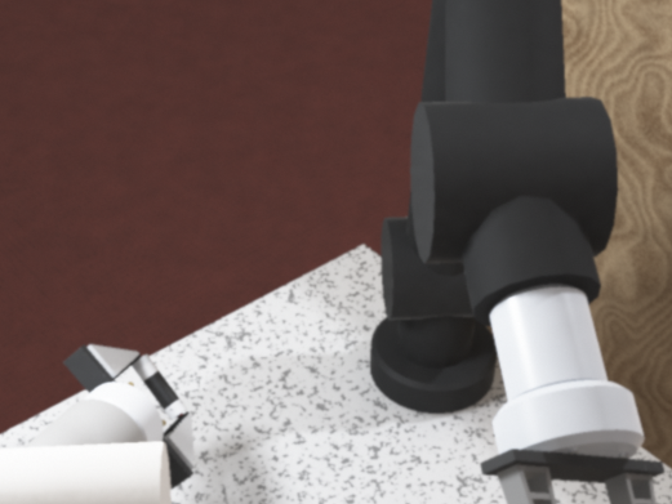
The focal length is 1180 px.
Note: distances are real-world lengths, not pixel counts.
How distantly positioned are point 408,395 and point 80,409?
322mm

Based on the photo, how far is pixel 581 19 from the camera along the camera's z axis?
1127 mm

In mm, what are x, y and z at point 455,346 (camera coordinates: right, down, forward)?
(99, 78, 979)

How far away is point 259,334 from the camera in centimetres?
107.1

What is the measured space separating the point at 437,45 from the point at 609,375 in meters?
0.64

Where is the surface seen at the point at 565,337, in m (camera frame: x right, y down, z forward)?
(0.107, 0.040, 0.553)

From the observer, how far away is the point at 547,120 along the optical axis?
586 millimetres

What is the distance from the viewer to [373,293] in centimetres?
111.8

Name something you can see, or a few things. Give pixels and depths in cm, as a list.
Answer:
- battery (159, 387): 84.7 cm

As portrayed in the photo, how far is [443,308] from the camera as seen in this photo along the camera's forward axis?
0.94 metres

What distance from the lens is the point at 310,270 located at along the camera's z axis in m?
2.44

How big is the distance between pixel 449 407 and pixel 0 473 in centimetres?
60.4

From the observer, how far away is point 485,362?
997 millimetres

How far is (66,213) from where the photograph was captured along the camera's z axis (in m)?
2.58

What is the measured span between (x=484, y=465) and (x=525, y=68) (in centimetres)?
20.8
